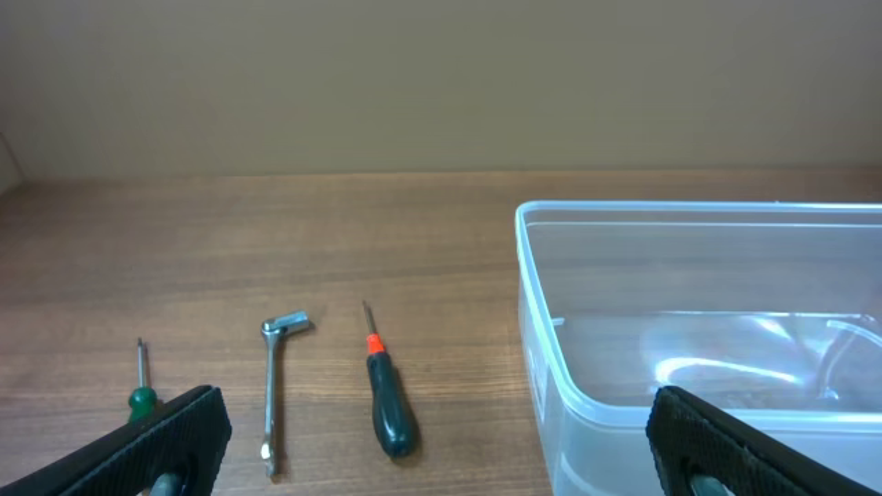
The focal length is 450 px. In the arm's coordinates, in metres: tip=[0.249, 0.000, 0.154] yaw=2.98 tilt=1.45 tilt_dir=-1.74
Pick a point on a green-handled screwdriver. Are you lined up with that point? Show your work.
Green-handled screwdriver: at (142, 400)
Going straight down, the gripper lands: below the image
Offset right in the image: about -0.190 m
Offset up in the image: about 0.124 m
Image right, in the arm's axes = (cos(yaw), sin(yaw)) = (cos(2.98), sin(2.98)) = (-0.987, 0.161)
Image up, in the arm's axes = (-sin(yaw), cos(yaw)) = (-0.161, -0.987)
Move = offset right * image right + offset up * image up = -0.190 * (-0.987, 0.161) + 0.124 * (-0.161, -0.987) = (0.168, -0.153) m
Target = tip + move = (0.249, 0.000) + (0.168, -0.153) = (0.417, -0.153) m
Length of the move = sqrt(0.168^2 + (-0.153)^2) = 0.227 m
Lined up (within 0.02 m)? 0.227 >= 0.02, so no
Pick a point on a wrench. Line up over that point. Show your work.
Wrench: at (280, 325)
Going straight down, the gripper lands: below the image
Offset right in the image: about -0.126 m
Offset up in the image: about 0.198 m
Image right, in the arm's axes = (cos(yaw), sin(yaw)) = (cos(2.98), sin(2.98)) = (-0.987, 0.161)
Image up, in the arm's axes = (-sin(yaw), cos(yaw)) = (-0.161, -0.987)
Move = offset right * image right + offset up * image up = -0.126 * (-0.987, 0.161) + 0.198 * (-0.161, -0.987) = (0.092, -0.216) m
Target = tip + move = (0.249, 0.000) + (0.092, -0.216) = (0.341, -0.216) m
Length of the move = sqrt(0.092^2 + (-0.216)^2) = 0.235 m
Lined up to begin with (within 0.02 m)? 0.235 >= 0.02, so no
